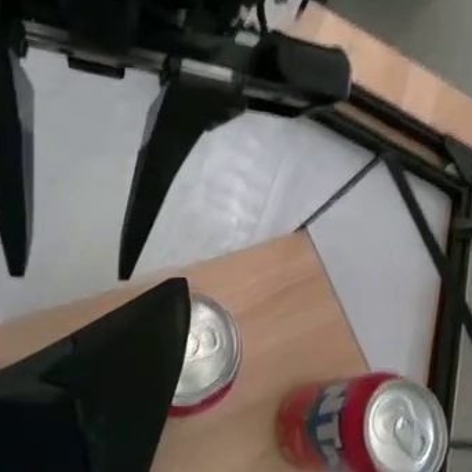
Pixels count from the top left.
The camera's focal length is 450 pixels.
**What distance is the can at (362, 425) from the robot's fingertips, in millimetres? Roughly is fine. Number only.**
170

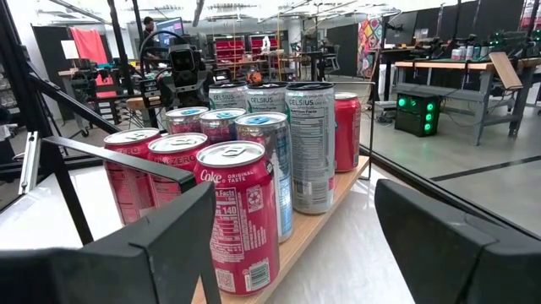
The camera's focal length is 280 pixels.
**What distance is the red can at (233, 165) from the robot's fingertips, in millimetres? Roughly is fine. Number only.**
100

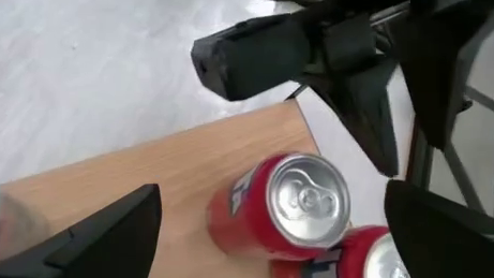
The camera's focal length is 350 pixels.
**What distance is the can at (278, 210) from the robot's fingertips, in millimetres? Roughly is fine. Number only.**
89

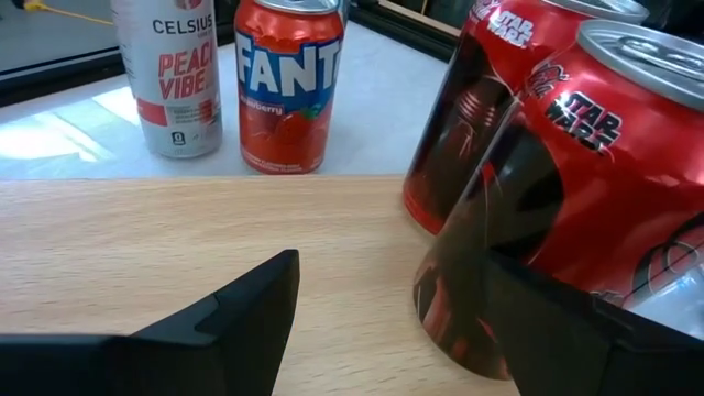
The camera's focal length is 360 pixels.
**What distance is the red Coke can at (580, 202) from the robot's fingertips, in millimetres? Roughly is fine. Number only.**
54

